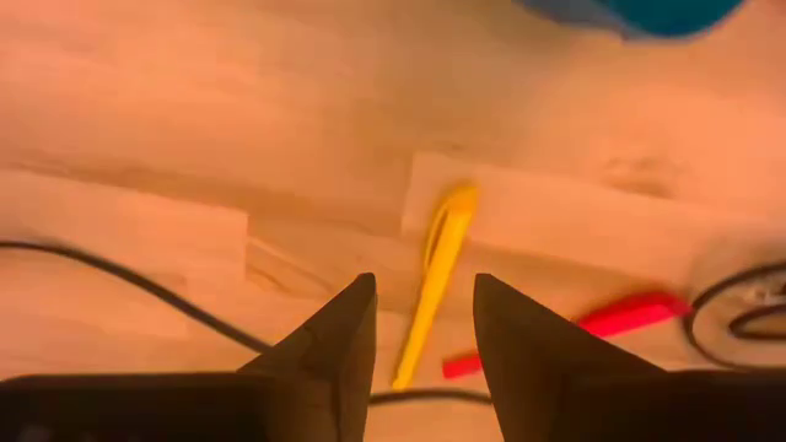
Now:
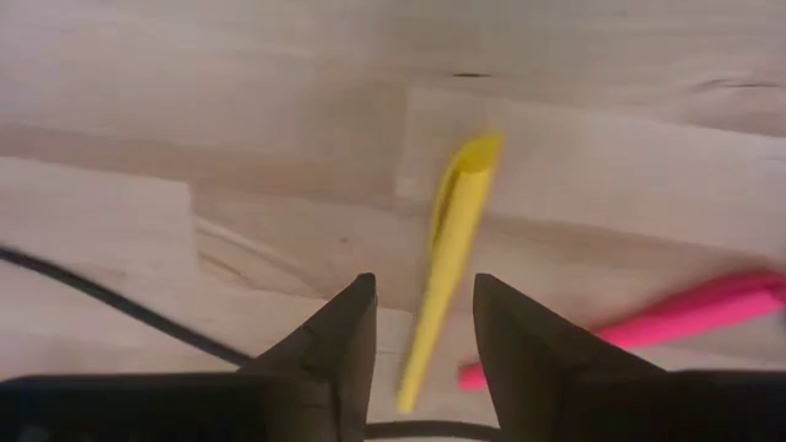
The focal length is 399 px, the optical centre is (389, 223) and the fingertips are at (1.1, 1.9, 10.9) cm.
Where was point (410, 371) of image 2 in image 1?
[404, 365]
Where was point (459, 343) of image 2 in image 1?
[443, 342]
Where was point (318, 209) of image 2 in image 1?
[342, 234]
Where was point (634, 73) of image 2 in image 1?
[570, 150]
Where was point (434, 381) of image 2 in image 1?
[423, 373]
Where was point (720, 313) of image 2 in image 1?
[632, 321]
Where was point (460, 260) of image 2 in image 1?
[447, 277]
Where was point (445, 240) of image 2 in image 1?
[436, 261]
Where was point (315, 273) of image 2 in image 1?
[334, 282]
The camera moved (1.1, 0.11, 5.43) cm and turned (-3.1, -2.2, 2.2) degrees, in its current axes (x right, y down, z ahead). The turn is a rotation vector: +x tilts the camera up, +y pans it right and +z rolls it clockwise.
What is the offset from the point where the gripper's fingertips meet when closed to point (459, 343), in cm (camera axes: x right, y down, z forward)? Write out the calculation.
Same point in image 1: (443, 342)
Lens distortion: small
With the camera's turn undone = (443, 342) rotated by (3.1, 2.2, -2.2) degrees = (462, 317)
Parallax in y = 317 - 343 = -26 px
Pixels from centre = 317 - 223 = 94 px
Depth = (focal length * move down - pixels from centre * move ahead) / parallax = (399 * 0.11 - 94 * 5.43) / (-26) = (43.89 - 510.42) / (-26) = -466.53 / (-26) = 17.9 cm
Right of the camera = (x - centre x) * depth / focal length = (459 - 389) * 17.9 / 399 = 3.1 cm
Down from the camera = (y - centre y) * depth / focal length = (343 - 223) * 17.9 / 399 = 5.4 cm
From the fingertips = (right, down, depth) - fingertips = (3.1, 5.4, 17.9) - (1.1, 1.9, 10.9) = (2.0, 3.5, 7.0) cm
Between the fingers? no
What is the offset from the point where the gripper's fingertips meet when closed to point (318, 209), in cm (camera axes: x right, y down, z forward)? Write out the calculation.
Same point in image 1: (342, 234)
Lens distortion: small
With the camera's turn undone = (342, 234) rotated by (3.1, 2.2, -2.2) degrees = (358, 214)
Parallax in x = 358 - 318 = 40 px
Pixels from centre = 358 - 389 = -31 px
Depth = (focal length * move right - pixels from centre * move ahead) / parallax = (399 * 1.1 - (-31) * 5.43) / 40 = (438.9 - (-168.33)) / 40 = 607.23 / 40 = 15.2 cm
Right of the camera = (x - centre x) * depth / focal length = (318 - 389) * 15.2 / 399 = -2.7 cm
Down from the camera = (y - centre y) * depth / focal length = (209 - 223) * 15.2 / 399 = -0.5 cm
From the fingertips = (right, down, depth) - fingertips = (-2.7, -0.5, 15.2) - (1.1, 1.9, 10.9) = (-3.8, -2.4, 4.3) cm
Between the fingers? no
